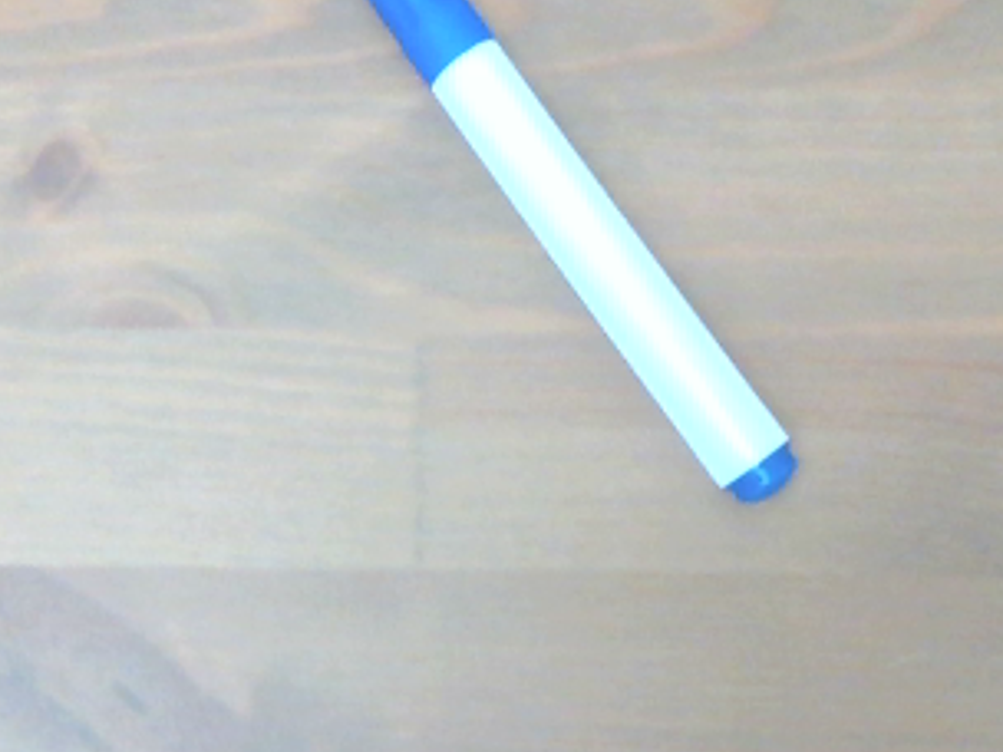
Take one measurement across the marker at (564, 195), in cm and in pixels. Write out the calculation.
Real span: about 1.5 cm
Endpoints: (526, 224), (593, 175)
Span in the image = sqrt((593 - 526)^2 + (224 - 175)^2) = 83 px
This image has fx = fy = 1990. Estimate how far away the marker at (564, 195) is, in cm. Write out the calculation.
Depth = focal length * real span / span in the image = 1990 * 1.5 / 83 = 36.0 cm
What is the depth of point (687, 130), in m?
0.379
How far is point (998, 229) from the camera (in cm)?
37.9
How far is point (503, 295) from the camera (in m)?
0.378
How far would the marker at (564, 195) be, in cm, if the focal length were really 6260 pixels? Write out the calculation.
Depth = focal length * real span / span in the image = 6260 * 1.5 / 83 = 113.1 cm
